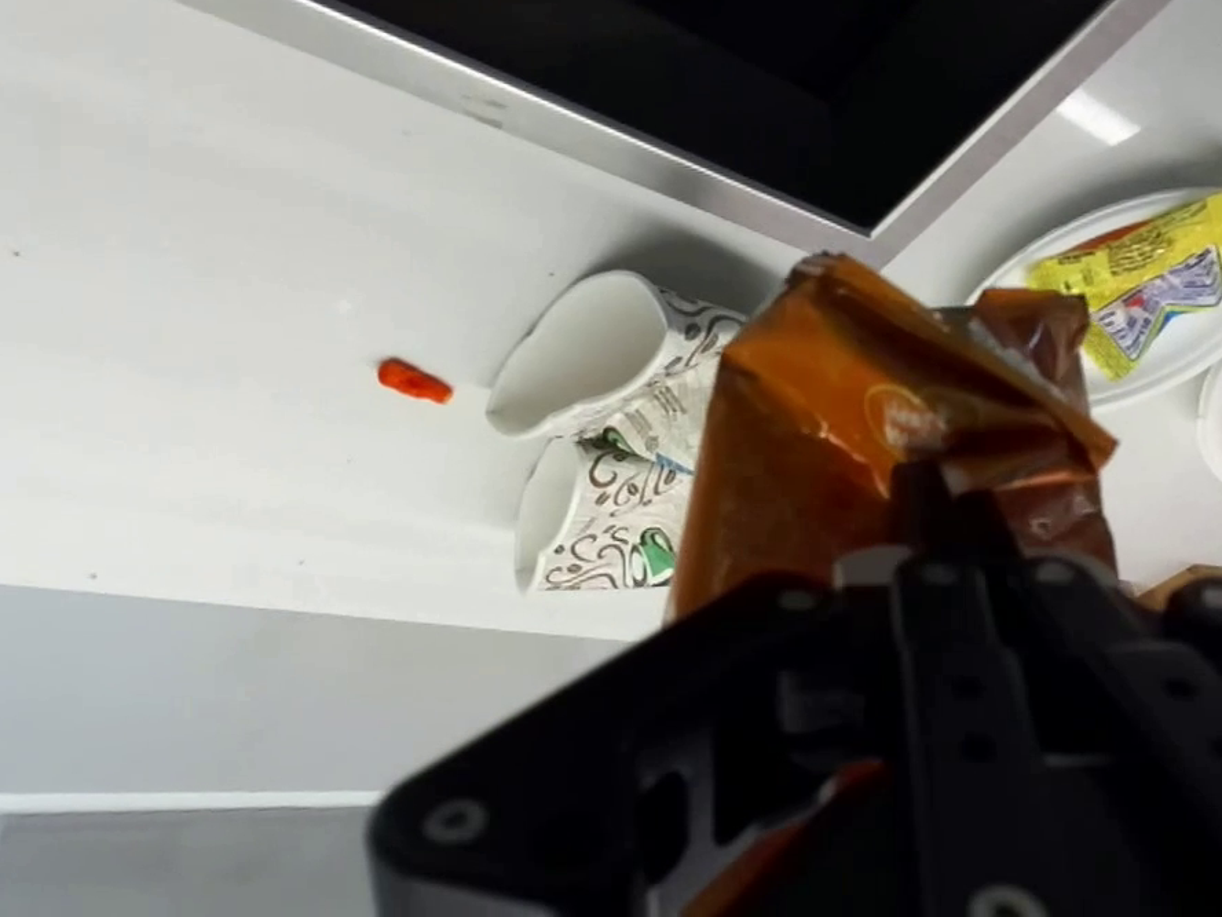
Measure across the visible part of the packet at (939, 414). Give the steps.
Physical span: about 6.5 cm
Opposite edges: (701, 443), (1086, 397)
Apparent span = sqrt((1086 - 701)^2 + (443 - 397)^2) = 388 px
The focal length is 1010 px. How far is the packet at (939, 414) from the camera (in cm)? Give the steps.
Depth = focal length * physical span / apparent span = 1010 * 6.5 / 388 = 16.9 cm
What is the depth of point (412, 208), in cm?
32.9
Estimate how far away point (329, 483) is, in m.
0.449
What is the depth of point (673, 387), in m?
0.397
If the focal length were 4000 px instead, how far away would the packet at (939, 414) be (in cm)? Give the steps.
Depth = focal length * physical span / apparent span = 4000 * 6.5 / 388 = 67.0 cm
